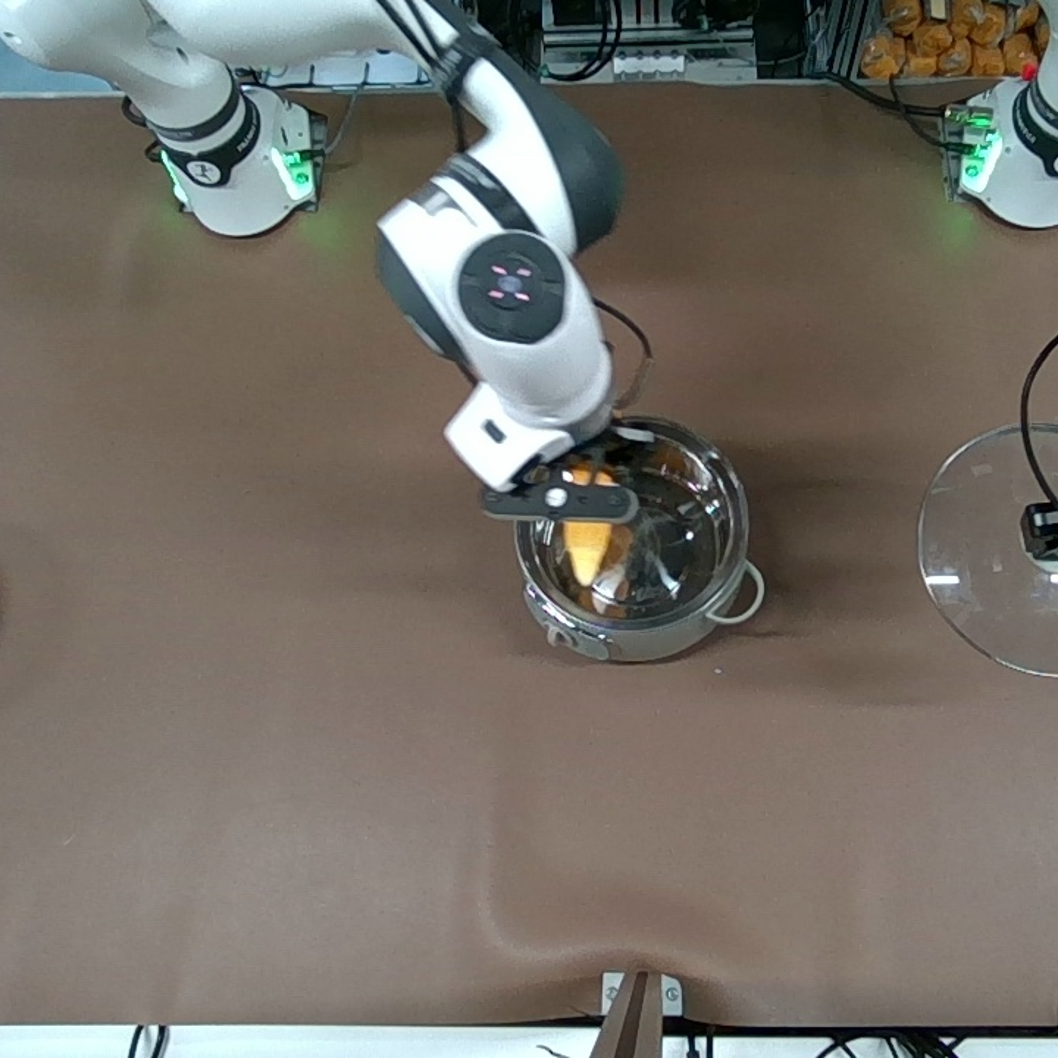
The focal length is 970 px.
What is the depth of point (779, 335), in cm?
121.1
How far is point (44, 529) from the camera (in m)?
1.14
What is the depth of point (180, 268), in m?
1.27
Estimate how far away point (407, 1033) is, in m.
0.95
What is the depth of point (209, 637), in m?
1.10
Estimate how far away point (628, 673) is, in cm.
106.4
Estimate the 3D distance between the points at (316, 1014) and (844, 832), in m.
0.56
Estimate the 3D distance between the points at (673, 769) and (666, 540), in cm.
24.8
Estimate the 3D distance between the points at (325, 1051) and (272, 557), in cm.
52.4
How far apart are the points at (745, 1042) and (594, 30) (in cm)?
194.8
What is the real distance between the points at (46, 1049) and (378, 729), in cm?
43.5
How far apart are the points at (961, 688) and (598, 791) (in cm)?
41.0
